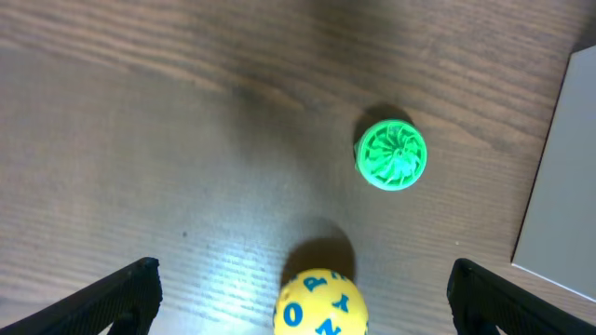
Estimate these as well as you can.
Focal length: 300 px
Discarding the one that sits lower in the picture, which of the green round toy at (x=389, y=148) or the yellow ball at (x=319, y=306) is kept? Return JSON. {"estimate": "the green round toy"}
Rotate the picture 90 degrees clockwise: which edge, top or bottom, is the green round toy at (x=389, y=148) now closer to? Return JSON. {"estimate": "bottom"}
Working up from the photo's lower edge, would the yellow ball at (x=319, y=306) be met sooner than the green round toy at (x=389, y=148)? Return JSON. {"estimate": "yes"}
